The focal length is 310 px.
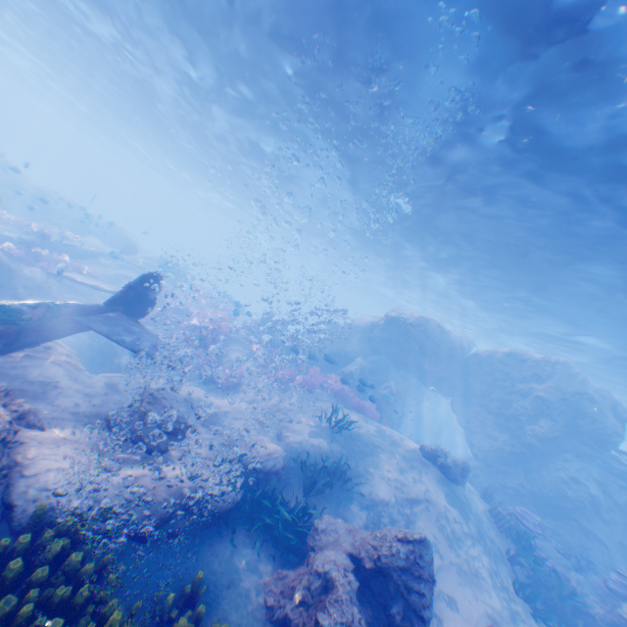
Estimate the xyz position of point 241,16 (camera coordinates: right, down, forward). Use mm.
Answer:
(-2548, -10522, 11094)

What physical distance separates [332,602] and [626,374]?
27.4m

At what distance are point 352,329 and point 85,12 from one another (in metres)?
23.2

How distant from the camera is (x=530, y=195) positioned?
11.4 meters

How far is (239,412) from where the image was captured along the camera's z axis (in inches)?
422

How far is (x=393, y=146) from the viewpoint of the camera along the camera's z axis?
13.1 m

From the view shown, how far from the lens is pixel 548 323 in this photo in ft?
69.6

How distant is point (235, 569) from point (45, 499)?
349cm

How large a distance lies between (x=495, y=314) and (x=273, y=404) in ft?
67.8

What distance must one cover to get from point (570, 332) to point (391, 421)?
13.2m

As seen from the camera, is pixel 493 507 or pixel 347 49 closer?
pixel 347 49

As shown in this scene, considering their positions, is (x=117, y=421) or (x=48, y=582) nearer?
(x=48, y=582)

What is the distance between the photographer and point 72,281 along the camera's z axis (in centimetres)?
1741

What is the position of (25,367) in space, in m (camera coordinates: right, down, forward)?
(-6.21, 1.17, 6.77)

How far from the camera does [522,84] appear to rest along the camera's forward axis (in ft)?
26.4

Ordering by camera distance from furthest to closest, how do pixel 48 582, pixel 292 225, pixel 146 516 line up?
pixel 292 225 → pixel 146 516 → pixel 48 582

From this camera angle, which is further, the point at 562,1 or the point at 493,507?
the point at 493,507

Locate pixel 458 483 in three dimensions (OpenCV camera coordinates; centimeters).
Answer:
(596, 696, 1284)

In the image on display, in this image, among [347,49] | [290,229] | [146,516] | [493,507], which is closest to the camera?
[146,516]

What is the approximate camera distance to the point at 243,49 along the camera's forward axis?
41.5 ft

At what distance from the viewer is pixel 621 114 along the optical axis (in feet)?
24.4

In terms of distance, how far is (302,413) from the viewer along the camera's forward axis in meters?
13.2

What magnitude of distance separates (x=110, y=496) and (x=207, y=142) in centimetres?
2662
